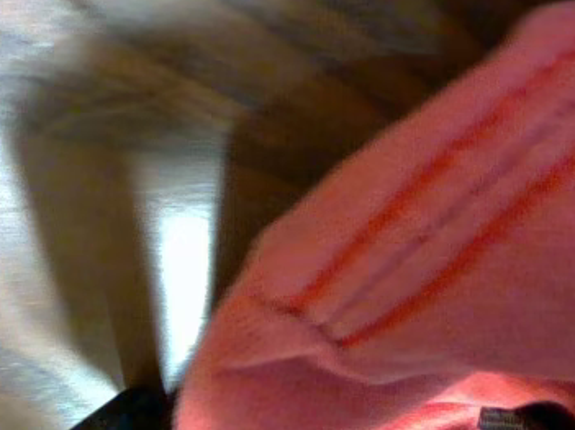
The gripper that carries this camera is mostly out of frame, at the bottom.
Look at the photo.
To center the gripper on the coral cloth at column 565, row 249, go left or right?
right
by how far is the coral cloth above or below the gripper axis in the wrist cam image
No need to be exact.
43 millimetres up
